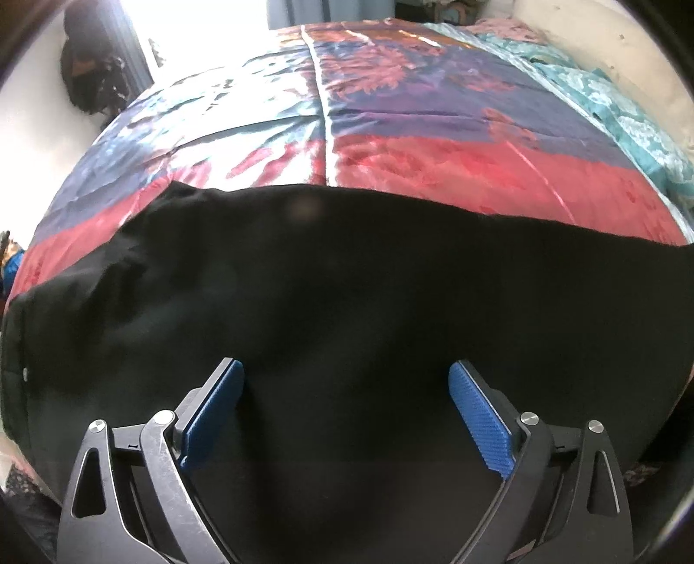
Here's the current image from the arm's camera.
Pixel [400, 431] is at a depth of 10 cm.
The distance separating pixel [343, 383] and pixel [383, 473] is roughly 4 cm.
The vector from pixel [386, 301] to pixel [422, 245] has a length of 4 cm.
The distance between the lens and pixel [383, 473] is 9 cm.
